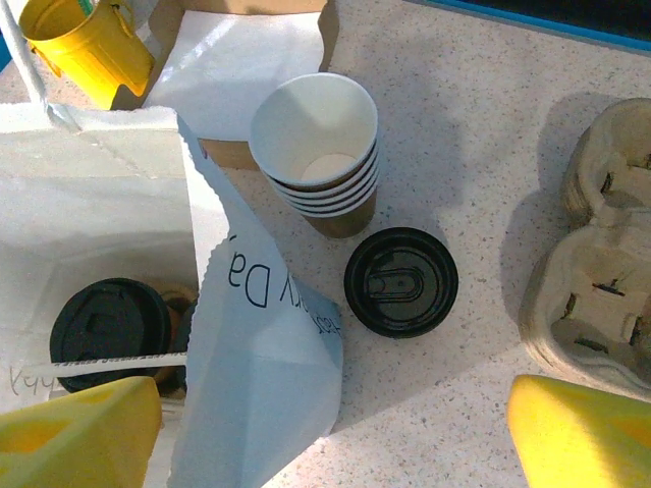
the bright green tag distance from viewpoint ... Bright green tag not found.
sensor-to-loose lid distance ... 0.33 m.
